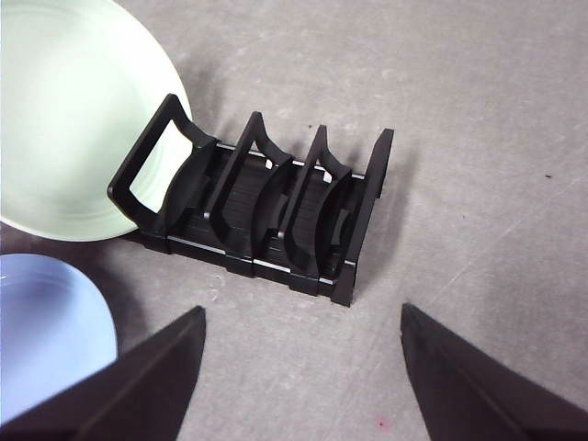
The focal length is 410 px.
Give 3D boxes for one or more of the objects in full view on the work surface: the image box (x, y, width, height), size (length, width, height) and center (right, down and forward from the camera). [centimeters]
black dish rack: [107, 95, 286, 211]; [18.9, 11.7, 8.1]; [-3.0, -2.1, 33.4] cm

